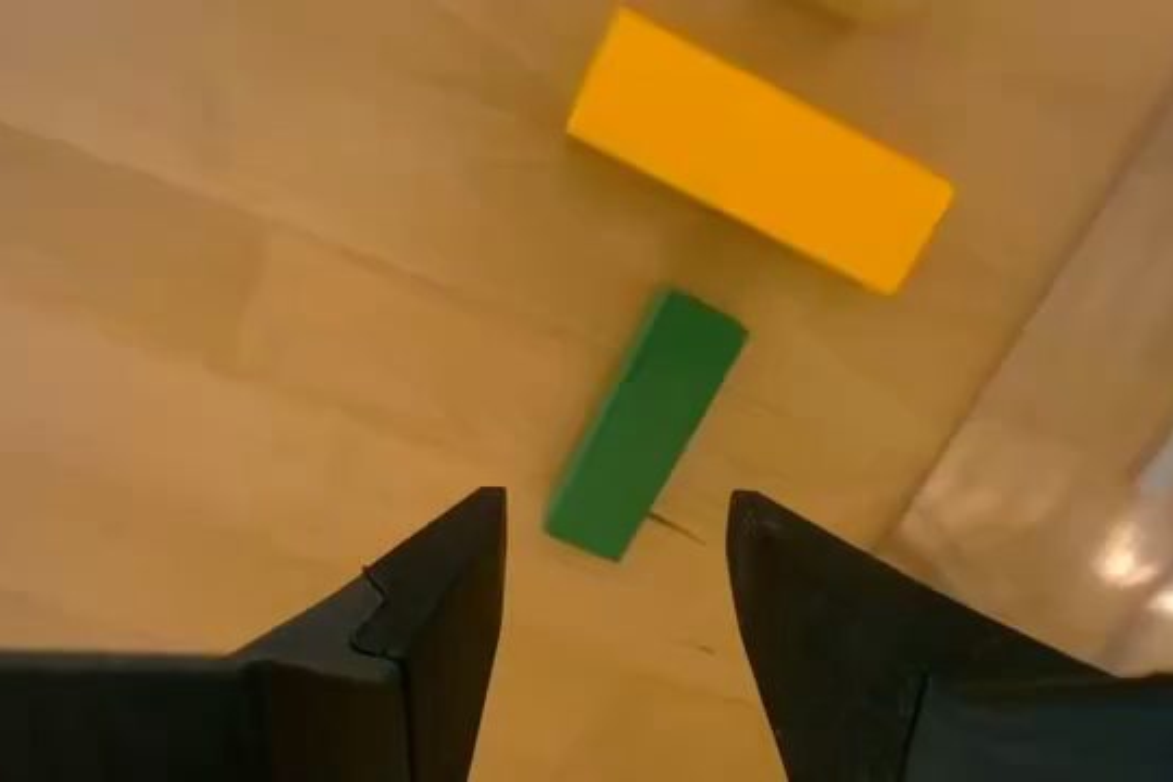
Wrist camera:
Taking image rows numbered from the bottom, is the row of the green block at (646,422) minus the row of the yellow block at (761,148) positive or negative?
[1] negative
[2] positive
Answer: 1
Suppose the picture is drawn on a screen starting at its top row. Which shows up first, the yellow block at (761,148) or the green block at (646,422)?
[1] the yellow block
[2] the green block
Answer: 1
